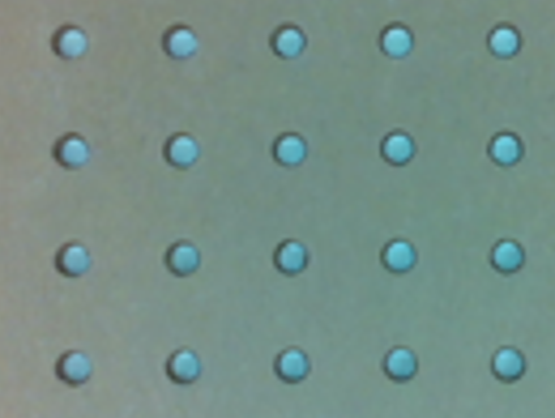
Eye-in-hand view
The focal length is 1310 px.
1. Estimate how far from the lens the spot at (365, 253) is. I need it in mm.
306 millimeters, roughly.
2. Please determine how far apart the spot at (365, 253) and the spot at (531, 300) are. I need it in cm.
4.1 centimeters
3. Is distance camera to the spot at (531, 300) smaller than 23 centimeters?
no
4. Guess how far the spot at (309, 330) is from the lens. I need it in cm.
Somewhere near 30.6 centimeters.
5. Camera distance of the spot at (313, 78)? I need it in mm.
The depth is 309 millimeters.
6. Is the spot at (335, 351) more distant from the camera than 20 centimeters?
yes
